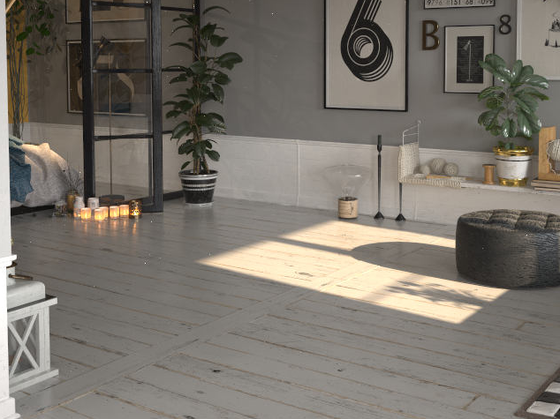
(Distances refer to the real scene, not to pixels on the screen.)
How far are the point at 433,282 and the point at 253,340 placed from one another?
1.35m

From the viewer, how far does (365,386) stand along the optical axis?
317 centimetres

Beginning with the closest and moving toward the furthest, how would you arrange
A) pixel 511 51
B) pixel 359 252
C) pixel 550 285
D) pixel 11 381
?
pixel 11 381 < pixel 550 285 < pixel 359 252 < pixel 511 51

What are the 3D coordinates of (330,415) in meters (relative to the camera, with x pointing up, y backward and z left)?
(-0.74, -2.95, -0.19)

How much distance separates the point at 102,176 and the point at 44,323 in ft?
11.5

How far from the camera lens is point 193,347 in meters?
3.65

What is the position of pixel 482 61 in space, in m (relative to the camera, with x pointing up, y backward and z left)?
(1.05, -5.42, -1.44)

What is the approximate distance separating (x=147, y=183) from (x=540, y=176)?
10.6ft

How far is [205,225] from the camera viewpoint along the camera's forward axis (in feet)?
20.6

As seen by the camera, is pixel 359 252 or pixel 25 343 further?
pixel 359 252

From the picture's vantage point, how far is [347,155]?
672 cm

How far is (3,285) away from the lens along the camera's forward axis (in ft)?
9.48

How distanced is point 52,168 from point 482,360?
4.58m

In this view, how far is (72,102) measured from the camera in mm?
8730

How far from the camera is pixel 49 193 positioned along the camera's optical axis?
6.79 meters

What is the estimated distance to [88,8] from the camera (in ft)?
21.0

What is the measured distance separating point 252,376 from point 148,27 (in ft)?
13.1

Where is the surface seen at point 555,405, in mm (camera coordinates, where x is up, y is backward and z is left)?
(-714, -2905, -1007)

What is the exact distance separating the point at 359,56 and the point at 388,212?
1327 millimetres

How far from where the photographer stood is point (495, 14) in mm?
5721

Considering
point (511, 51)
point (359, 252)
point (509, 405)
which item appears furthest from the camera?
point (511, 51)

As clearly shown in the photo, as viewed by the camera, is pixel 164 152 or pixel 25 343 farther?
pixel 164 152
